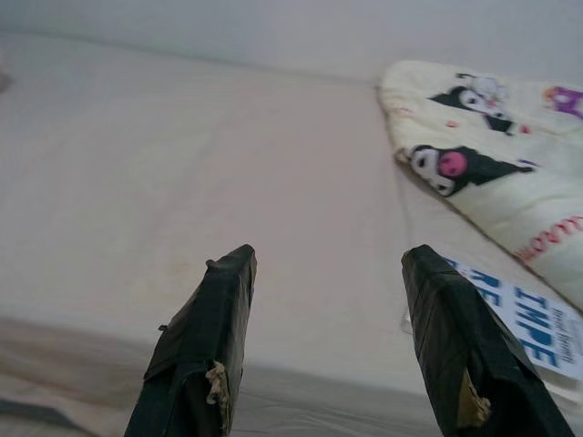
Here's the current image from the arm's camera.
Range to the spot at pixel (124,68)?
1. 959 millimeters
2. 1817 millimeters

1.

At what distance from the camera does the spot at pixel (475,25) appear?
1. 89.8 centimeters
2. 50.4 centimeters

1.

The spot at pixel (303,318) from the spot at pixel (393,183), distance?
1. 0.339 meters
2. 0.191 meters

1.

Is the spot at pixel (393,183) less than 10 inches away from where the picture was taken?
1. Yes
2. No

2.

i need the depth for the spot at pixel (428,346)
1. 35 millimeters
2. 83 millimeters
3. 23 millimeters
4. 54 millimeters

2.

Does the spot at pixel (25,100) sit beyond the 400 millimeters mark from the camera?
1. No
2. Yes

2.

